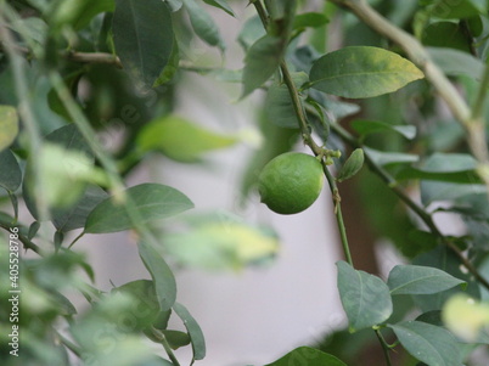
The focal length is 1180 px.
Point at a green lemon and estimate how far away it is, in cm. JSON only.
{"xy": [291, 183], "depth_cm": 79.1}
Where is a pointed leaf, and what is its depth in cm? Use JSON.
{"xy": [361, 72], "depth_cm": 80.1}
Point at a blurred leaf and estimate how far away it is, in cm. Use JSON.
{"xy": [220, 242], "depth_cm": 52.4}
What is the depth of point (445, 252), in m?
1.05
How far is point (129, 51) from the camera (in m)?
0.83
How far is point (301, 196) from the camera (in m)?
0.79
